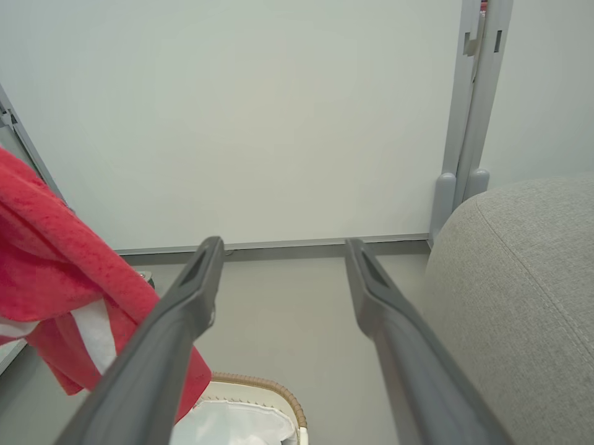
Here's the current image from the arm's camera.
further back: pixel (490, 313) or pixel (92, 67):
Pixel (92, 67)
further back: pixel (411, 16) or pixel (464, 224):
Pixel (411, 16)
further back: pixel (262, 360) or pixel (526, 408):
Pixel (262, 360)
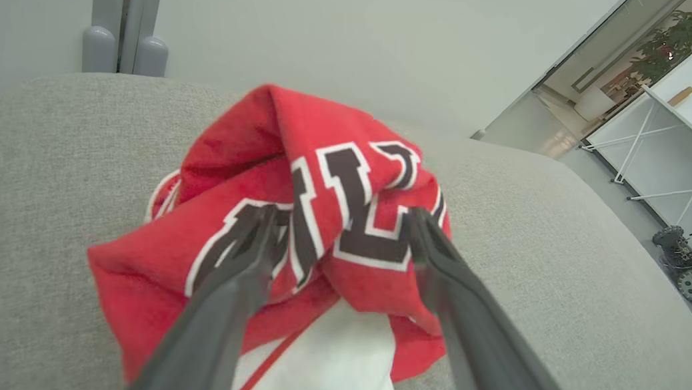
further back: pixel (667, 167) or pixel (169, 17):
Pixel (667, 167)
further back: pixel (486, 169) or pixel (613, 146):
Pixel (613, 146)
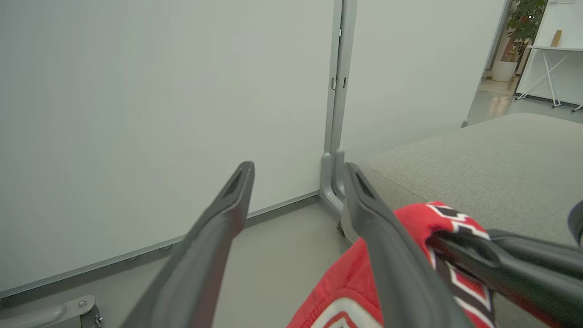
further back: pixel (280, 53) or pixel (315, 198):
Pixel (315, 198)
further back: pixel (510, 67) or pixel (464, 111):
Pixel (510, 67)
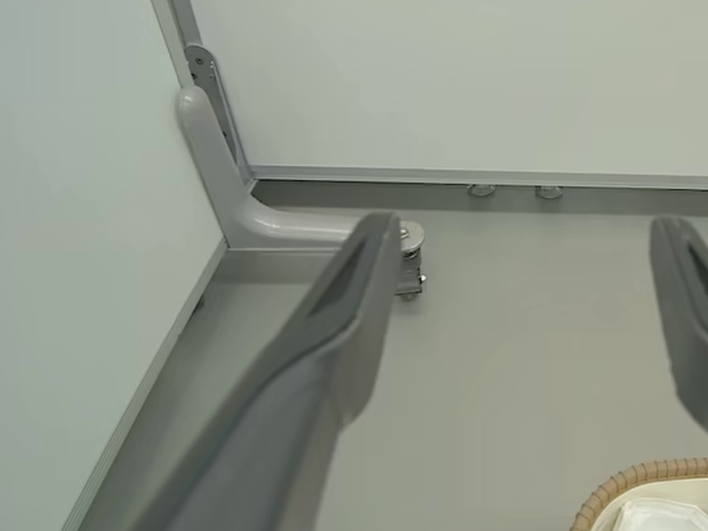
further back: pixel (269, 103) or pixel (122, 170):
Pixel (269, 103)
